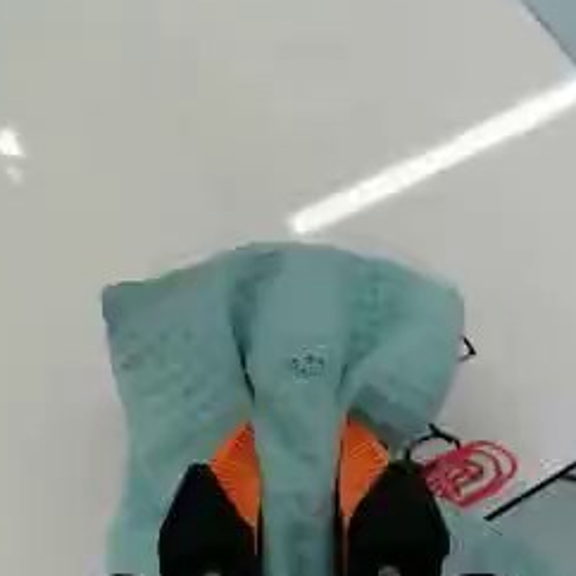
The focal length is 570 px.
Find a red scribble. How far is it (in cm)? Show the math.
Location: (470, 472)
Edge pixels: (460, 443), (486, 501)
Size in pixels = sqrt((486 - 460)^2 + (501 - 443)^2) = 64 px
Real size: about 2.8 cm
Depth = focal length * real size / size in pixels = 570 * 2.8 / 64 = 24.9 cm
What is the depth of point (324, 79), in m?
0.319
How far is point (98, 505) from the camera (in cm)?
25.4
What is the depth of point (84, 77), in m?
0.321
